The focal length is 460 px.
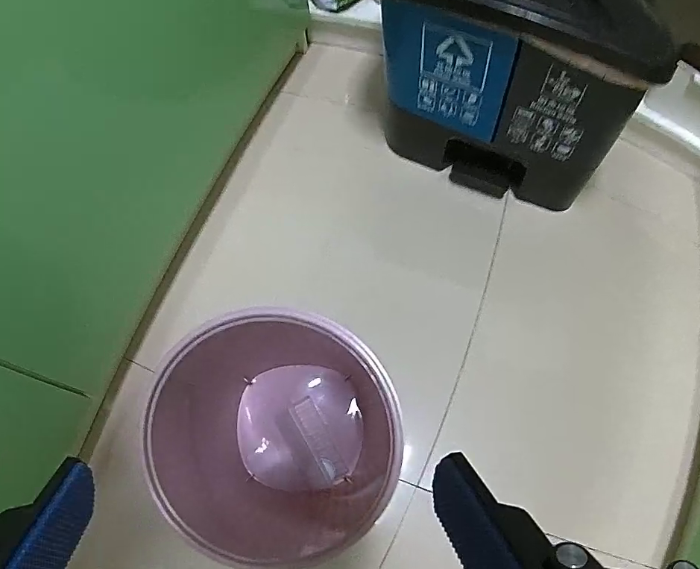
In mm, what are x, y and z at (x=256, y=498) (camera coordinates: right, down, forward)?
(-95, 229, 448)

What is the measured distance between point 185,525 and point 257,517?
110 mm

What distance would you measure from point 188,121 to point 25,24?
314 mm

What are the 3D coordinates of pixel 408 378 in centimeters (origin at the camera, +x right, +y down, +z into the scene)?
(8.3, 12.8, 63.1)

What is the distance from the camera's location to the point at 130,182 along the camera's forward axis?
0.506 metres

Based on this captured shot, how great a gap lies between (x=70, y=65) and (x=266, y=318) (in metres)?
0.311

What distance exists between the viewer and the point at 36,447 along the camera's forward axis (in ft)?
1.461

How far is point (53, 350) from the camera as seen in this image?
44.7cm

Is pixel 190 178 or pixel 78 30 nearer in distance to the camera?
pixel 78 30

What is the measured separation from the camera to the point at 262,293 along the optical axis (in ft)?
2.243

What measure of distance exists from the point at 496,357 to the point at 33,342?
0.605 m

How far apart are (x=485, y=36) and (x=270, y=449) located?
55.5cm

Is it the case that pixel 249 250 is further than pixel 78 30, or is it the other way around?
pixel 249 250

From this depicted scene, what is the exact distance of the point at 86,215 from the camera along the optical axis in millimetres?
445

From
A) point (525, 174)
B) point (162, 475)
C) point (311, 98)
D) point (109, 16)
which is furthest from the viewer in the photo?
point (311, 98)

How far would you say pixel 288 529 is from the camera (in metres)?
0.390

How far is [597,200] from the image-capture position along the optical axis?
75.3 cm

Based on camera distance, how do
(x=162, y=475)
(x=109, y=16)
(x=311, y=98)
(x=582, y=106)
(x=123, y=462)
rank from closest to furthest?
(x=162, y=475) → (x=109, y=16) → (x=582, y=106) → (x=123, y=462) → (x=311, y=98)

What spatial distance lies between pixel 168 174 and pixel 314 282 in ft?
0.869

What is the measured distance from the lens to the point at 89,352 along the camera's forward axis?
1.712 ft

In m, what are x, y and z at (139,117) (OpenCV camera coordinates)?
(-0.238, -0.206, 0.479)

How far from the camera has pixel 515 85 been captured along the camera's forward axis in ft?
1.759

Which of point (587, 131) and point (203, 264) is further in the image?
point (203, 264)
